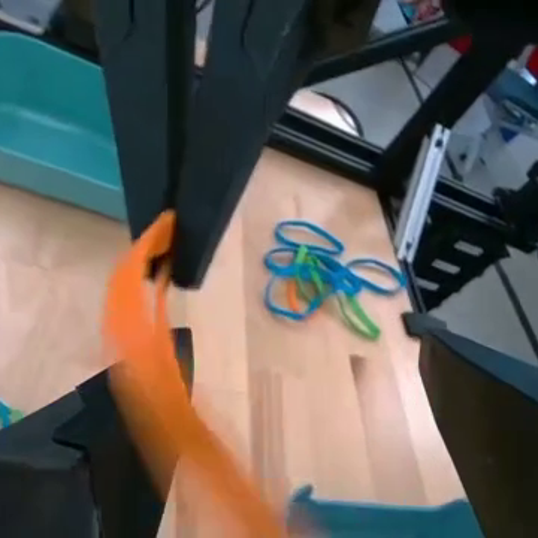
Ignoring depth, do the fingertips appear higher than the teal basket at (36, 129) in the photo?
No.
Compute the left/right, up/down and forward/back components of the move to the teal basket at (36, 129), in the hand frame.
19.2 cm left, 3.3 cm up, 30.1 cm forward.
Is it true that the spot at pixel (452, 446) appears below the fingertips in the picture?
Yes.
